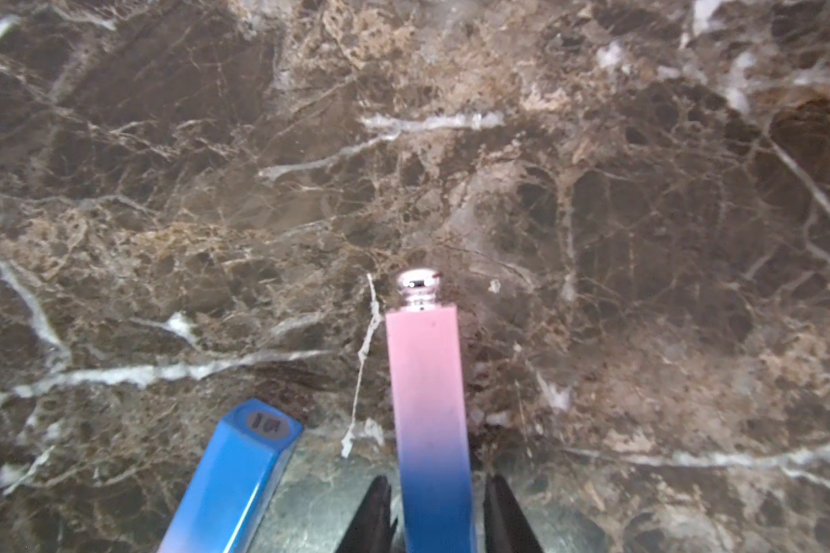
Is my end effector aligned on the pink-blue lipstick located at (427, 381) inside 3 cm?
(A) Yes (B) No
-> A
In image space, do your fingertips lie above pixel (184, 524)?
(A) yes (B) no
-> A
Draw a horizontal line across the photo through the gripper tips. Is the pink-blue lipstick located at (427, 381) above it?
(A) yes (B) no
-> A
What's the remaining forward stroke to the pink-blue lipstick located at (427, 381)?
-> 1.4 cm
